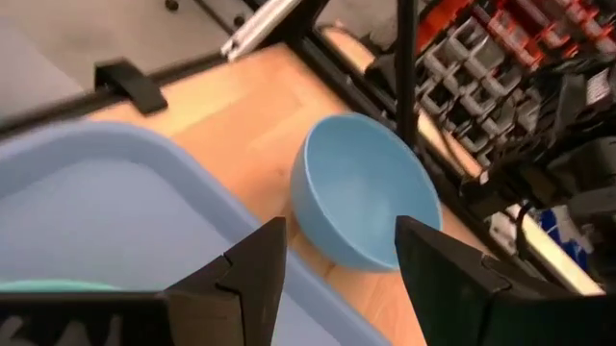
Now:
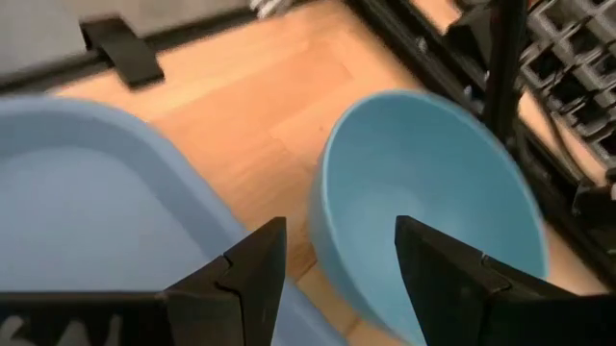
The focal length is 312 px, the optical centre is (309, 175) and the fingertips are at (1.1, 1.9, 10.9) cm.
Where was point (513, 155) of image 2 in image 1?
[419, 158]
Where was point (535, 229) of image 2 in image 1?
[437, 208]
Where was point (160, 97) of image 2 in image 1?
[168, 121]
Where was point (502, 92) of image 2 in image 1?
[406, 114]
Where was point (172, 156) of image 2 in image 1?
[191, 162]
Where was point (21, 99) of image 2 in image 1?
[64, 123]
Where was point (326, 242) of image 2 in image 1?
[316, 217]
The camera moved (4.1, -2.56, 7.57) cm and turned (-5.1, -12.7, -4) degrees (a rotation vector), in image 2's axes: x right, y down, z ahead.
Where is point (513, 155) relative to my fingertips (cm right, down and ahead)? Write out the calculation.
Same point in image 1: (419, 158)
Lens distortion: small
With the camera's turn undone = (419, 158) rotated by (5.1, 12.7, 4) degrees = (508, 138)
Disparity in y = 138 - 155 = -17 px
Pixels from centre = 138 - 175 = -37 px
Depth = (focal length * move down - pixels from centre * move ahead) / disparity = (312 * (-2.56) - (-37) * 7.57) / (-17) = (-798.72 - (-280.09)) / (-17) = -518.63 / (-17) = 30.5 cm
Right of the camera ~ 20.2 cm
Down from the camera ~ -2.0 cm
Offset = (right, down, depth) - fingertips = (20.2, -2.0, 30.5) - (1.1, 1.9, 10.9) = (19.1, -3.9, 19.6) cm
Between the fingers? no
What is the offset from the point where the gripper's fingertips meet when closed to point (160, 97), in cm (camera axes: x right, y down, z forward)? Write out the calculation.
Same point in image 1: (168, 121)
Lens distortion: small
With the camera's turn undone = (168, 121) rotated by (5.1, 12.7, 4) degrees = (248, 90)
Disparity in x = 248 - 160 = 88 px
Pixels from centre = 248 - 309 = -61 px
Depth = (focal length * move right - pixels from centre * move ahead) / disparity = (312 * 4.1 - (-61) * 7.57) / 88 = (1279.2 - (-461.77)) / 88 = 1740.97 / 88 = 19.8 cm
Right of the camera = (x - centre x) * depth / focal length = (160 - 309) * 19.8 / 312 = -9.5 cm
Down from the camera = (y - centre y) * depth / focal length = (97 - 175) * 19.8 / 312 = -5.0 cm
Offset = (right, down, depth) - fingertips = (-9.5, -5.0, 19.8) - (1.1, 1.9, 10.9) = (-10.6, -6.9, 8.9) cm
Between the fingers? no
